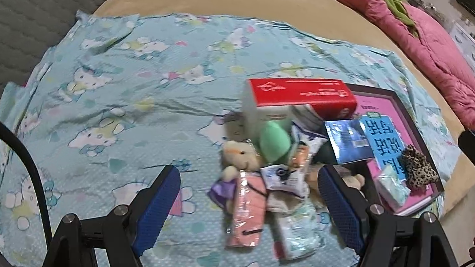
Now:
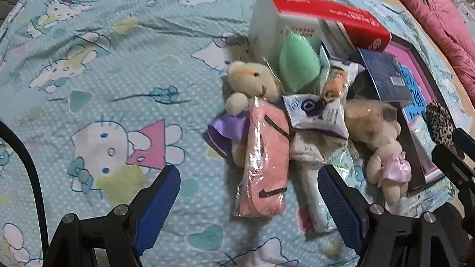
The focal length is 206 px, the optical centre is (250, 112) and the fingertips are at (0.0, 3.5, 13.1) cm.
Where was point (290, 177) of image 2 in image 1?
[267, 222]
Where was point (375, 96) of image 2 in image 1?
[335, 162]
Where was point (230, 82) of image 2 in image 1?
[225, 157]
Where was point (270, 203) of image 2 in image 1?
[250, 239]
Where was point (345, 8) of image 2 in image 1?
[318, 84]
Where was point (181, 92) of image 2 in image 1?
[191, 164]
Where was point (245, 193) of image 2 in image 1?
[233, 232]
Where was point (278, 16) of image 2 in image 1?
[257, 109]
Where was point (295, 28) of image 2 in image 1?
[271, 115]
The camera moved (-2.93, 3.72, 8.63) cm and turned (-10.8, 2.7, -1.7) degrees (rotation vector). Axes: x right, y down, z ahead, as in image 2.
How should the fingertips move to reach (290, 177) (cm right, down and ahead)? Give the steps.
In image 1: (267, 222)
Lens distortion: significant, but it mostly cancels in the depth
Without the rotation = (267, 222) rotated by (10.8, -2.7, 1.7) degrees = (254, 176)
Shift in x = 254 - 290 = -36 px
Pixels from centre = 254 - 250 = 4 px
Depth = (focal length * move right - pixels from centre * move ahead) / shift = (206 * (-2.93) - 4 * 8.63) / (-36) = (-603.58 - 34.52) / (-36) = -638.1 / (-36) = 17.7 cm
Right of the camera ~ 3.6 cm
Down from the camera ~ 5.9 cm
Offset = (right, down, depth) - fingertips = (3.6, 5.9, 17.7) - (0.0, 3.5, 13.1) = (3.6, 2.4, 4.6) cm
Would closing now pinch that exact spot? no
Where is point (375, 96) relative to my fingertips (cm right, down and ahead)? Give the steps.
In image 1: (335, 162)
Lens distortion: too large to triangulate
Depth by eye ~ 19.1 cm
Right of the camera ~ 13.4 cm
Down from the camera ~ -1.7 cm
Offset = (right, down, depth) - fingertips = (13.4, -1.7, 19.1) - (0.0, 3.5, 13.1) = (13.4, -5.2, 6.0) cm
Would closing now pinch that exact spot? no
